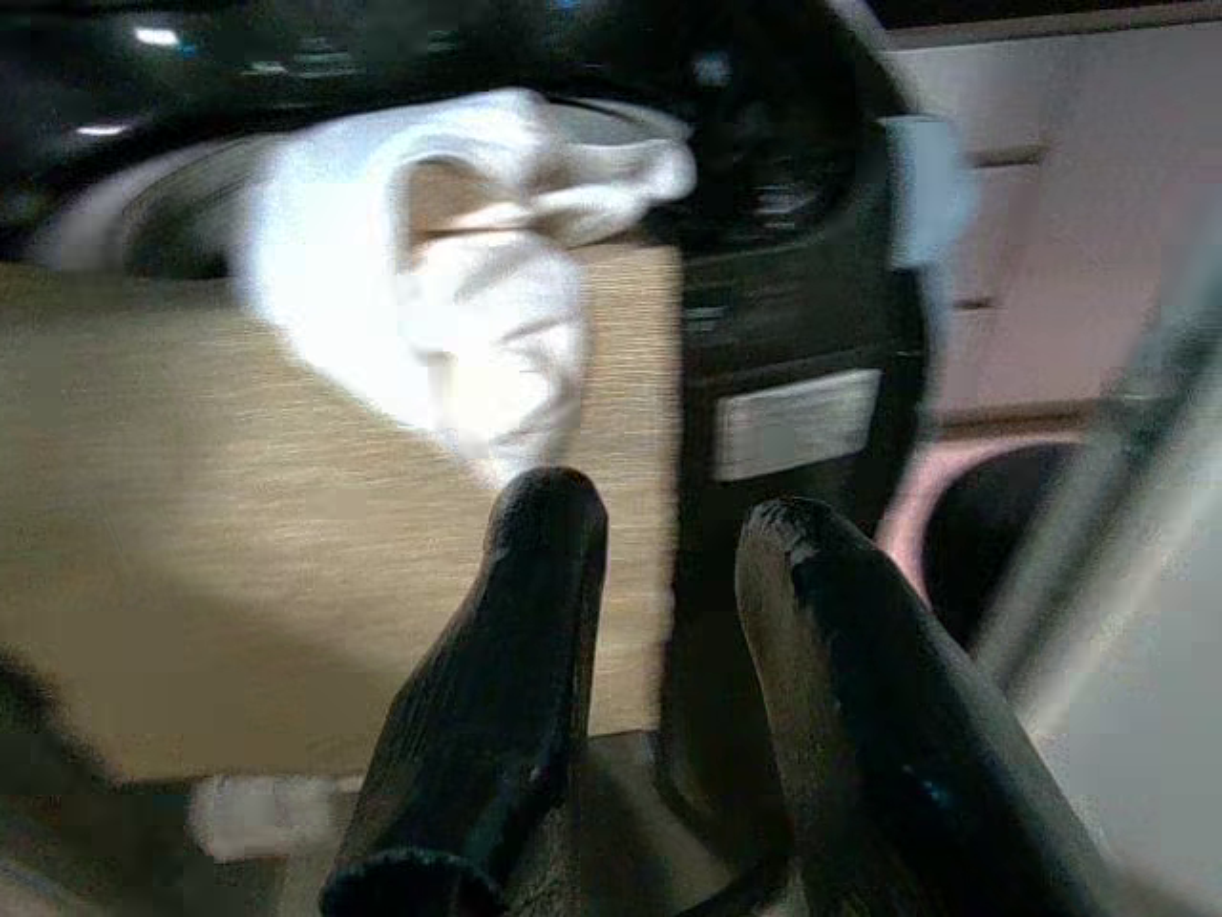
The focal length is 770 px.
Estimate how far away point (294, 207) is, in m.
0.268
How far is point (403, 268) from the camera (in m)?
0.274
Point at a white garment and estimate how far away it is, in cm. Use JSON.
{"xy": [464, 342], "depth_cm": 28.9}
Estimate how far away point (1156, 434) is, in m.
0.293
